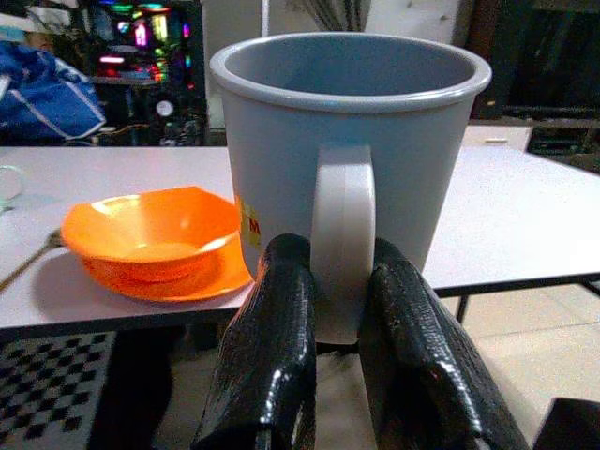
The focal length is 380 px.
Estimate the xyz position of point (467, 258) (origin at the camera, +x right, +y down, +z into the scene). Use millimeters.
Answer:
(204, 46, 465)

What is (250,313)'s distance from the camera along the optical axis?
0.065 meters

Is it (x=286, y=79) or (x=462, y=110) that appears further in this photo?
(x=286, y=79)

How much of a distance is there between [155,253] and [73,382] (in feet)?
1.975

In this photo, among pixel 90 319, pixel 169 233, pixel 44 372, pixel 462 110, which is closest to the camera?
pixel 462 110

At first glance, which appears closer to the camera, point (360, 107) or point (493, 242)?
point (360, 107)

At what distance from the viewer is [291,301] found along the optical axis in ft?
0.213

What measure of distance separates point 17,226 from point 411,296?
22.28 inches

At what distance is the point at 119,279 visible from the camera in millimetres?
360

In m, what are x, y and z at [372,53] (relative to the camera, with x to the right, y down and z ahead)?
(0.026, -0.061, 0.139)

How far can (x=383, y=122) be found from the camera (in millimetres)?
83

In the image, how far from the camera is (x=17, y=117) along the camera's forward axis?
3.031ft

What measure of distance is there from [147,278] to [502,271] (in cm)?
38.8

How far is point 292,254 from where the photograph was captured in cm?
8.6

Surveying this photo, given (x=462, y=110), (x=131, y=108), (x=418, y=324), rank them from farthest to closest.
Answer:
(x=131, y=108) → (x=462, y=110) → (x=418, y=324)

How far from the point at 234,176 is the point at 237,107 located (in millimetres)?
28

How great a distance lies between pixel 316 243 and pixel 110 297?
0.341 m

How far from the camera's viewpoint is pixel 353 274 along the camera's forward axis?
75 mm

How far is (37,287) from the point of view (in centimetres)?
36.5

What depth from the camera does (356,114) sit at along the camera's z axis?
8.2cm

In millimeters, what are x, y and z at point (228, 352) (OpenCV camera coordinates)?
(-12, 21, 61)

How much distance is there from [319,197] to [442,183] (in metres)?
0.052

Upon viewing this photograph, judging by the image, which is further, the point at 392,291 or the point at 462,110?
the point at 462,110
